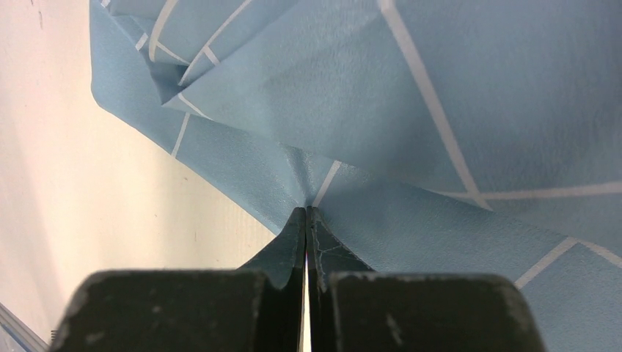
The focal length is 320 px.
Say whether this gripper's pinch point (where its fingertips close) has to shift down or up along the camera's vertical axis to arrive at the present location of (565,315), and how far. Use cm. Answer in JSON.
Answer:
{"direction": "down", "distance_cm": 3.2}

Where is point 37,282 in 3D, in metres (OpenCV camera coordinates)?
(-0.347, 0.134, 0.400)

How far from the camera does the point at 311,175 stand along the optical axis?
0.144 m

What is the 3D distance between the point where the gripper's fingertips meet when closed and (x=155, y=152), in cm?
11.2

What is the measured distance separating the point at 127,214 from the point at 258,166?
5.58 inches

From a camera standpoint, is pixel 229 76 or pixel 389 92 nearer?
pixel 389 92

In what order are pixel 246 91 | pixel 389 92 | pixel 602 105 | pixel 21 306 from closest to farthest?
pixel 602 105 → pixel 389 92 → pixel 246 91 → pixel 21 306

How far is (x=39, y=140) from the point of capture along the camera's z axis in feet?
0.899

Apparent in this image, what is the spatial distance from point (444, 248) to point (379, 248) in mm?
26

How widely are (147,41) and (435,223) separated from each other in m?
0.166

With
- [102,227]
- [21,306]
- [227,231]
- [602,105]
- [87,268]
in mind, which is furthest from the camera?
[21,306]

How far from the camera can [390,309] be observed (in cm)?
3.2

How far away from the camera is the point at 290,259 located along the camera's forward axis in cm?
8.5

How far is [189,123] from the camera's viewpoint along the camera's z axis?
0.172 m

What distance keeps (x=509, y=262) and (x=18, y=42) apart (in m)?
0.346

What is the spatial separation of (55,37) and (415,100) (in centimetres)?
24.4

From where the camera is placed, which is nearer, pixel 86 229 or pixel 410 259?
pixel 410 259

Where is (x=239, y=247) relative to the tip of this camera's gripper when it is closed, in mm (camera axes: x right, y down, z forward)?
(-40, 25, 38)

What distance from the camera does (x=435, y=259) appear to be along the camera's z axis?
125mm

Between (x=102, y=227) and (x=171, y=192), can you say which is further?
(x=102, y=227)

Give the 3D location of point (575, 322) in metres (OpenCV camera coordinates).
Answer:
(0.093, 0.050, 0.109)

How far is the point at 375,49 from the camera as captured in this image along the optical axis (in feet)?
0.359

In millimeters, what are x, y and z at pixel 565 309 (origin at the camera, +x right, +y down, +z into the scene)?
(89, 46, 110)

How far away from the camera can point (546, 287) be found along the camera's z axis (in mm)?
110

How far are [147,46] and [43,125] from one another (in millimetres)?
169

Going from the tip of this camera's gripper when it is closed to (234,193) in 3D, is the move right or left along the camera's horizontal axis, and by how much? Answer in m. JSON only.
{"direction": "left", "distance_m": 0.039}

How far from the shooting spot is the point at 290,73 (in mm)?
127
